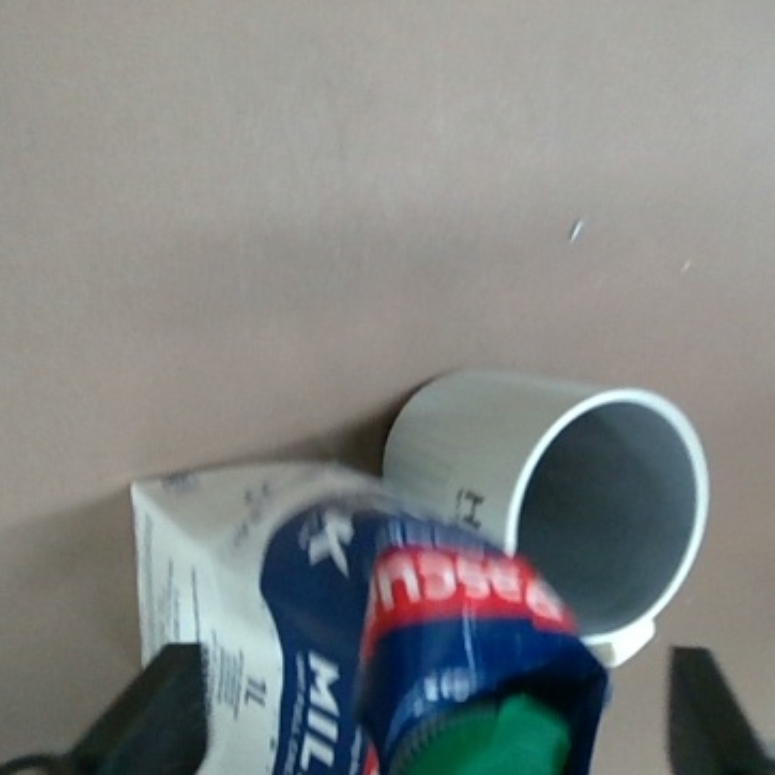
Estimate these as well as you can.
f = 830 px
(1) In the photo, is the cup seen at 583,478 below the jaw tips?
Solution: no
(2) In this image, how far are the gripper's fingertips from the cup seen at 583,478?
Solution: 17.0 cm
